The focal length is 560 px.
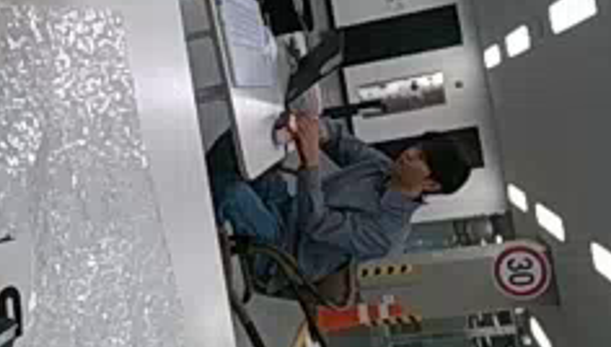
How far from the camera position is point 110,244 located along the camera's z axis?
383mm

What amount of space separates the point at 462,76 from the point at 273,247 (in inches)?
264.45

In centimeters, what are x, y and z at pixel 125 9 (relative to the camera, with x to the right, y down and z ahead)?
(-17.0, -15.5, 51.0)

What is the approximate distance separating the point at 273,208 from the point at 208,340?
1.458m

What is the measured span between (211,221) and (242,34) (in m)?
0.749

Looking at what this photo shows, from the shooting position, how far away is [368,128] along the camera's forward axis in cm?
829.9

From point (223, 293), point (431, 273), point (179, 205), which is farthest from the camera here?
point (431, 273)

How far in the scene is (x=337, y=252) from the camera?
2.071m

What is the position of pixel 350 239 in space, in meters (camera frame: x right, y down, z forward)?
(0.158, 0.231, 2.036)

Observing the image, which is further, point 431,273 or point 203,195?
point 431,273

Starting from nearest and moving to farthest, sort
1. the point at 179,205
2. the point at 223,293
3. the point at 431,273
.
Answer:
the point at 179,205
the point at 223,293
the point at 431,273

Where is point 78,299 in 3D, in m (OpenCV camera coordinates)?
(-0.138, 0.076, 0.342)

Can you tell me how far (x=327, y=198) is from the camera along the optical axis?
2167 mm

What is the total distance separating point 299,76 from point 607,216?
426.0cm

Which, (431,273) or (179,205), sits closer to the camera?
(179,205)

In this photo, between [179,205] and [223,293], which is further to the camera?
[223,293]

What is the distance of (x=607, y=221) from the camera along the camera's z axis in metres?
5.069

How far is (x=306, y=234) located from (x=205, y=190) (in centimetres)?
131.9

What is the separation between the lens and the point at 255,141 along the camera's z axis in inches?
51.17

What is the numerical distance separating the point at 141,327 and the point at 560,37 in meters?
5.601

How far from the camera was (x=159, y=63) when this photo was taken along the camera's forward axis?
572 mm

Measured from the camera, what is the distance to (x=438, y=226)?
8497 mm

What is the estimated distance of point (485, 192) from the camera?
826.9 centimetres
